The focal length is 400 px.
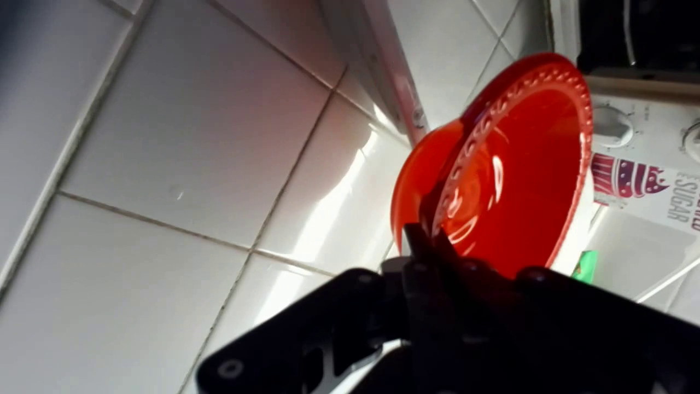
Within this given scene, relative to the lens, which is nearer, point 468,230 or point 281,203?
point 468,230

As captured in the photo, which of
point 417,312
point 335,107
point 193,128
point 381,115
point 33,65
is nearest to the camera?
point 417,312

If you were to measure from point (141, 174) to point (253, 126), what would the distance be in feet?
0.20

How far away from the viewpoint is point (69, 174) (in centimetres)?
18.0

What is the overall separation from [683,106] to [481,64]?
0.14m

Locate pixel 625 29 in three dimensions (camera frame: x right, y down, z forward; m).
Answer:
(0.210, -0.131, 0.310)

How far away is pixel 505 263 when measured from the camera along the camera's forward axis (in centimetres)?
21.8

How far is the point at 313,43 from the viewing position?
0.23 m

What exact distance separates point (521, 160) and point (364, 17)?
0.11 metres

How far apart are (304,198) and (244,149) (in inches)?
2.09

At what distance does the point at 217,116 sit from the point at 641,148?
0.33 meters

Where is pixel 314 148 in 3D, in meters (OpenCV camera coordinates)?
(-0.024, -0.032, 0.250)

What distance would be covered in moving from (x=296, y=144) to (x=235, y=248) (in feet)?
0.24

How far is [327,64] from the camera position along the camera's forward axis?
9.31 inches

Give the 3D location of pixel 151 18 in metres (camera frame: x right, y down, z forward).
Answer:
(-0.090, -0.081, 0.179)

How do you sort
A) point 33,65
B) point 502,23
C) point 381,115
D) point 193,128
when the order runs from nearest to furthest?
point 33,65
point 193,128
point 381,115
point 502,23

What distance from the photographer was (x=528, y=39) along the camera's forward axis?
1.105 ft

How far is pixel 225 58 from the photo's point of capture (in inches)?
7.97

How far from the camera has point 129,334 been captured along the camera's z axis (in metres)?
0.22

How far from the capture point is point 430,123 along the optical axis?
30.3cm

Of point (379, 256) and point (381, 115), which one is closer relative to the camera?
point (381, 115)

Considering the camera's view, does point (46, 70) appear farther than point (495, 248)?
No

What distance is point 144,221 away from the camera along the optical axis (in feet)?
0.67
